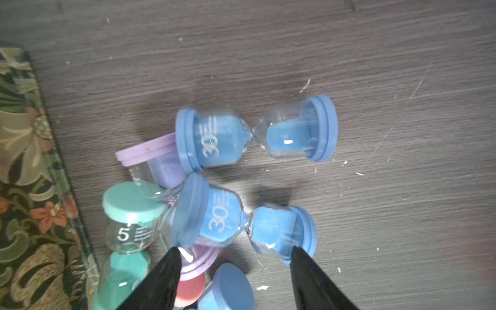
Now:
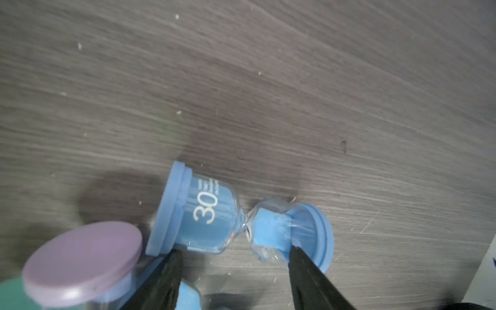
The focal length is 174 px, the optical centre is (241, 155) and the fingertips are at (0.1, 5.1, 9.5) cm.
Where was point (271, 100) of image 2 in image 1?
out of view
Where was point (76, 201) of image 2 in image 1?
[140, 131]
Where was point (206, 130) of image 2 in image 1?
[205, 45]
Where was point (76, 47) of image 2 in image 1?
[106, 22]
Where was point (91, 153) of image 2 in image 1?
[137, 94]
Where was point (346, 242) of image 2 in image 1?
[393, 113]
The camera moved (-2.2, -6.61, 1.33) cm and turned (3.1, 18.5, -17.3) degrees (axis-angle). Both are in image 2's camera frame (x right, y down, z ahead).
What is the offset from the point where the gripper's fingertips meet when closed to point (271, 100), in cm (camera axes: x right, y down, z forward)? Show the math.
Match in image 1: out of view, so can't triangulate
Depth ≈ 11.5 cm
Right of the camera ≈ 2.0 cm
Down from the camera ≈ -3.4 cm
Offset = (right, down, depth) − fingertips = (2.0, -3.4, 11.5) − (0.1, 5.1, 9.5) = (1.9, -8.5, 2.0) cm
Between the fingers? no
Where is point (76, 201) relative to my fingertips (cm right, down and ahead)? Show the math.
Match in image 1: (140, 131)
Lens distortion: small
With the camera's turn undone = (140, 131) rotated by (-3.1, -18.5, 17.3) degrees = (62, 88)
Parallax in y = 88 − 201 = -113 px
Pixels from centre = 88 − 155 = -67 px
Depth = (focal length × move down − pixels from centre × move ahead) ÷ parallax = (174 × (-6.61) − (-67) × 1.33) ÷ (-113) = (-1150.14 − (-89.11)) ÷ (-113) = -1061.03 ÷ (-113) = 9.4 cm
Right of the camera ≈ -8.9 cm
Down from the camera ≈ 2.3 cm
Offset = (right, down, depth) − fingertips = (-8.9, 2.3, 9.4) − (0.1, 5.1, 9.5) = (-9.0, -2.8, -0.1) cm
Between the fingers? no
